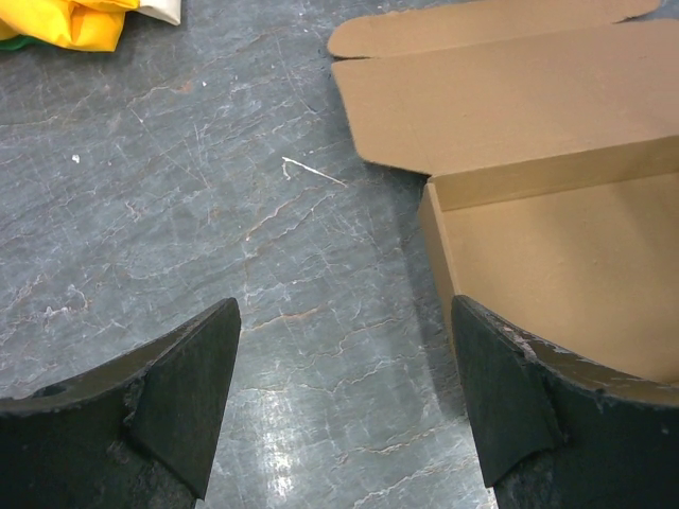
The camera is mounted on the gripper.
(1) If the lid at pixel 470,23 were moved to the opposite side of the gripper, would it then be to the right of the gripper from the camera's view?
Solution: No.
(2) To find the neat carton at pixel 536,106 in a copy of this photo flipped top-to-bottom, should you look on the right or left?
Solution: Right.
